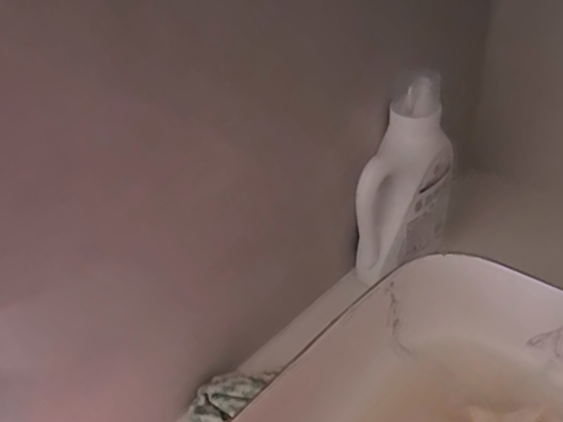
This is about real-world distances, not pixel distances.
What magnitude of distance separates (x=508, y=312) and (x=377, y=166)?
0.20 meters

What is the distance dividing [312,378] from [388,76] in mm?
351

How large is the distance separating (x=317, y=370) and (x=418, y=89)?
12.48 inches

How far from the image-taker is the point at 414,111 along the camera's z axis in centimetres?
62.1

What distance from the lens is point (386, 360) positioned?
0.56 meters

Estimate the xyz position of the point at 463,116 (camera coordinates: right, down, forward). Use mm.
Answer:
(263, -136, 825)

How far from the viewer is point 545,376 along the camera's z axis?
53.6 centimetres

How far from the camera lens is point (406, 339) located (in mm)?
562

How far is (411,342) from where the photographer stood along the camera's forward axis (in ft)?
1.84

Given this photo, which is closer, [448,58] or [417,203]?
[417,203]

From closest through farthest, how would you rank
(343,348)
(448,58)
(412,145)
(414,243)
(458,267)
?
(343,348)
(458,267)
(412,145)
(414,243)
(448,58)

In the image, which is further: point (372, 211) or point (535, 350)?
point (372, 211)

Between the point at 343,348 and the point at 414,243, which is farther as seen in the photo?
the point at 414,243

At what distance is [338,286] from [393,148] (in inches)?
7.54

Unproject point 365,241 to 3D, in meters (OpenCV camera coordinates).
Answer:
(0.098, 0.035, 0.668)

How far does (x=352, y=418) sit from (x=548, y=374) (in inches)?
7.42

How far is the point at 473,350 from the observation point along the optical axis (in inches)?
21.91

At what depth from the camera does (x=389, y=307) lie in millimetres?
545

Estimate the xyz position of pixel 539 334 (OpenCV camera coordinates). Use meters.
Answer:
(0.242, 0.116, 0.533)

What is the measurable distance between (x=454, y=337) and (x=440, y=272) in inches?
2.58

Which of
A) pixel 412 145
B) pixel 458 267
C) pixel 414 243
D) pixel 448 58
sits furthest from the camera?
pixel 448 58

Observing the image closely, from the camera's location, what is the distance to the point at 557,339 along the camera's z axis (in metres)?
0.52

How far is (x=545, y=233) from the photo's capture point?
2.573 ft
